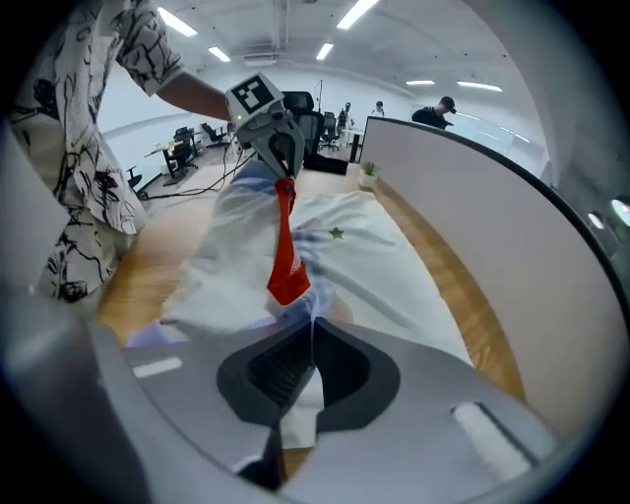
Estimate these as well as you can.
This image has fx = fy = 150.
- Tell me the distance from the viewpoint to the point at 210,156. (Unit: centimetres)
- The depth is 353.5 cm.
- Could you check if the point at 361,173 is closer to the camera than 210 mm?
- No.
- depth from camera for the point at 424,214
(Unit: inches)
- Depth: 15.2 in.
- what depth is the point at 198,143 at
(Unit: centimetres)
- Around 361.9 cm.
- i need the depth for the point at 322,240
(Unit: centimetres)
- Estimated at 27.8 cm.
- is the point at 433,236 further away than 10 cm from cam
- Yes.
